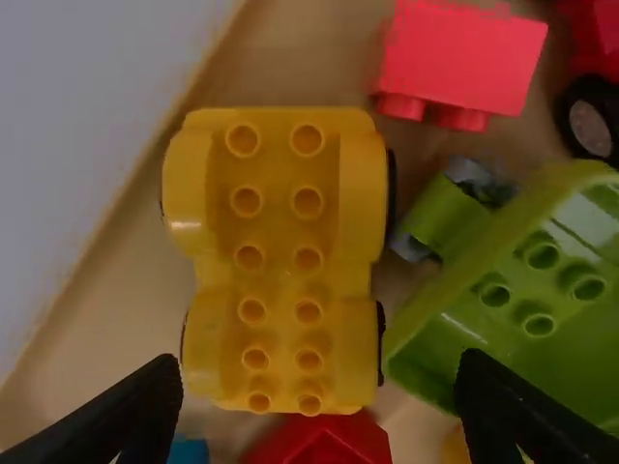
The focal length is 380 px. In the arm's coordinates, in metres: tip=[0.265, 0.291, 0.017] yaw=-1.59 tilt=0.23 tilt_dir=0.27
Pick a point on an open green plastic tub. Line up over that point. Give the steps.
Open green plastic tub: at (556, 333)
Spot straight below the gripper: (322, 348)
Error right in the image ≈ 0.063 m
Error up in the image ≈ 0.006 m
Image right, in the arm's axes = (cos(yaw), sin(yaw)) = (cos(-1.59), sin(-1.59)) = (-0.019, -1.000)
Image up, in the arm's axes = (-sin(yaw), cos(yaw)) = (1.000, -0.019)
Move = error right · image right + error up · image up = 0.063 · (-0.019, -1.000) + 0.006 · (1.000, -0.019) = (0.005, -0.063) m
Goal = tip + move = (0.265, 0.291) + (0.005, -0.063) = (0.270, 0.228) m
Distance to move = √(0.005² + (-0.063)²) = 0.063 m
Lined up already (within 0.02 m)? 0.063 ≥ 0.02, so no
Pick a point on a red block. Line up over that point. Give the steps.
Red block: at (329, 442)
Spot straight below the gripper: (322, 348)
Error right in the image ≈ 0.002 m
Error up in the image ≈ -0.045 m
Image right, in the arm's axes = (cos(yaw), sin(yaw)) = (cos(-1.59), sin(-1.59)) = (-0.019, -1.000)
Image up, in the arm's axes = (-sin(yaw), cos(yaw)) = (1.000, -0.019)
Move = error right · image right + error up · image up = 0.002 · (-0.019, -1.000) + (-0.045) · (1.000, -0.019) = (-0.045, -0.001) m
Goal = tip + move = (0.265, 0.291) + (-0.045, -0.001) = (0.220, 0.290) m
Distance to move = √((-0.045)² + (-0.001)²) = 0.045 m
Lined up already (within 0.02 m)? 0.045 ≥ 0.02, so no
